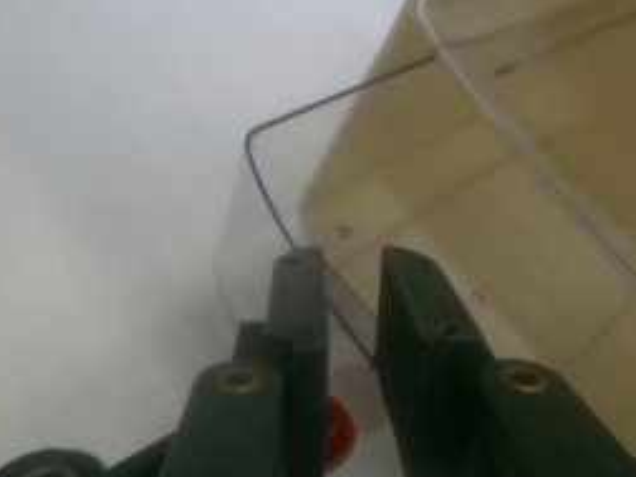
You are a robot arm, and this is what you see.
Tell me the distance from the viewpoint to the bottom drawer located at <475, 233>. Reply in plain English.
In this image, the depth of the bottom drawer located at <475, 233> is roughly 0.221 metres.

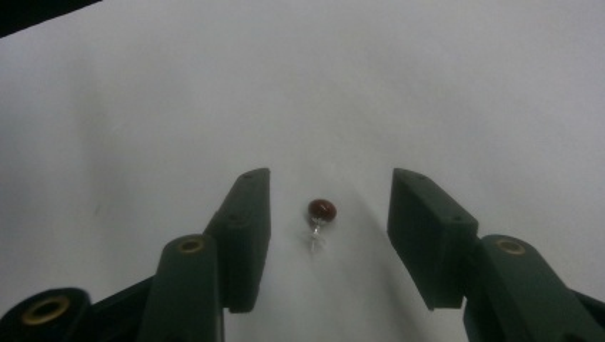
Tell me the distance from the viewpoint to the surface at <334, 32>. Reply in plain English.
In this image, the depth of the surface at <334, 32> is roughly 0.184 metres.

